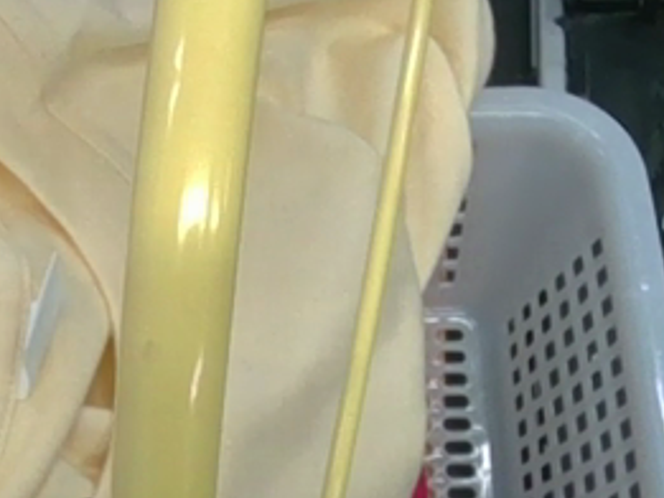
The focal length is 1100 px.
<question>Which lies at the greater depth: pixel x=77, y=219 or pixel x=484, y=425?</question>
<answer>Pixel x=484, y=425.</answer>
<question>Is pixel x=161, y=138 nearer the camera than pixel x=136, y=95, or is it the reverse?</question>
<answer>Pixel x=161, y=138.</answer>
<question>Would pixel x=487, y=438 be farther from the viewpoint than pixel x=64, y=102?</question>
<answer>Yes.</answer>
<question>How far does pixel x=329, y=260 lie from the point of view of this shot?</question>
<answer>29.4 centimeters.</answer>
